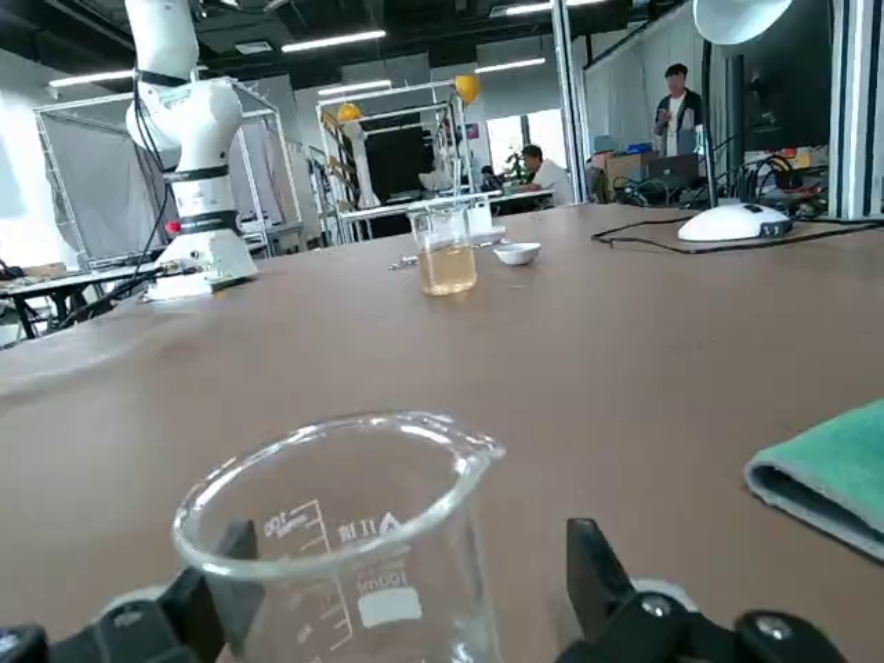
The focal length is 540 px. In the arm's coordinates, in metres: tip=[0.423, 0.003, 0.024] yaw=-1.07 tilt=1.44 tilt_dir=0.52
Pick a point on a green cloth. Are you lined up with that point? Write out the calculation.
Green cloth: at (823, 475)
Where the gripper would land if it went straight down: (432, 610)
Gap right in the image ≈ 0.134 m
Gap up in the image ≈ 0.022 m
Image right, in the arm's axes = (cos(yaw), sin(yaw)) = (cos(-1.07), sin(-1.07)) = (0.480, -0.877)
Image up, in the arm's axes = (-sin(yaw), cos(yaw)) = (0.877, 0.480)
Move = gap right * image right + gap up * image up = 0.134 * (0.480, -0.877) + 0.022 * (0.877, 0.480) = (0.084, -0.107) m
Goal = tip + move = (0.423, 0.003) + (0.084, -0.107) = (0.507, -0.104) m
Distance to move = sqrt(0.084^2 + (-0.107)^2) = 0.136 m
Lined up (within 0.02 m)? 0.136 >= 0.02, so no
